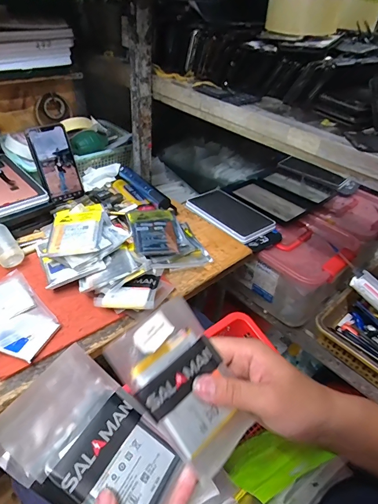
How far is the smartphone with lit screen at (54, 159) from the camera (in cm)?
67.0
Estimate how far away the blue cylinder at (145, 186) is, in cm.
71.2
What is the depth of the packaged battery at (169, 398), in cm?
28.3
